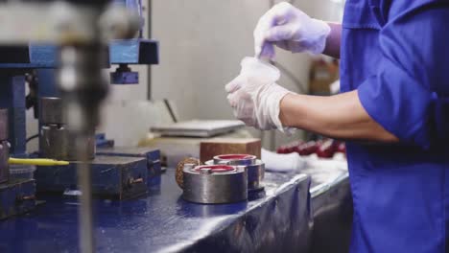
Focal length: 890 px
Q: How long is the metal mold at 215,184, as best you can tell (centimetres)?
A: Approx. 11 cm
Q: i need the depth for the metal mold at 215,184
[centimetres]
A: Approx. 152 cm
Q: I'd like the distance from the camera to the blue painted metal fixture at 102,176. [centimetres]
A: Approx. 157 cm
